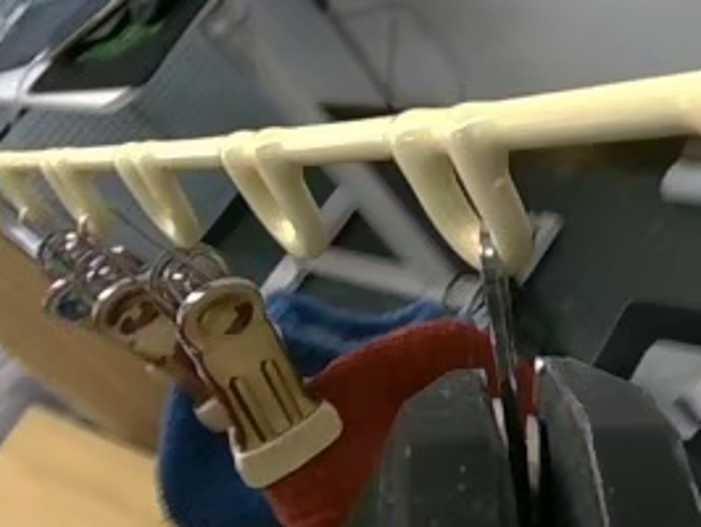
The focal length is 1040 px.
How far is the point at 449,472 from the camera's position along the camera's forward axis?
76 millimetres

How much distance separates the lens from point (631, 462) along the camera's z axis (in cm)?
7.5

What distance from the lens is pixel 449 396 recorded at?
0.088 m

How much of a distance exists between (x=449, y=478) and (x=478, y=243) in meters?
0.042

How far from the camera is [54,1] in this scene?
1.394 metres

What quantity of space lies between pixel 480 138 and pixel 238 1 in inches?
43.64

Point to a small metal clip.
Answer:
(496, 320)

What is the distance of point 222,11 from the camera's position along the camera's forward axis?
1.153 m

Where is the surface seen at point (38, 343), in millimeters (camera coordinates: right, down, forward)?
(-163, 43, 552)

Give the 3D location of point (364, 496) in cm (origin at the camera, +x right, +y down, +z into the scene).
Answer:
(0.1, 1.8, 7.9)

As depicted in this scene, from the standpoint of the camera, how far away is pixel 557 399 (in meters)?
0.088

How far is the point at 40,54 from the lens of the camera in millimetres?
1267

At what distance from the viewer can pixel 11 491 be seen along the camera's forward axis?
0.613 m
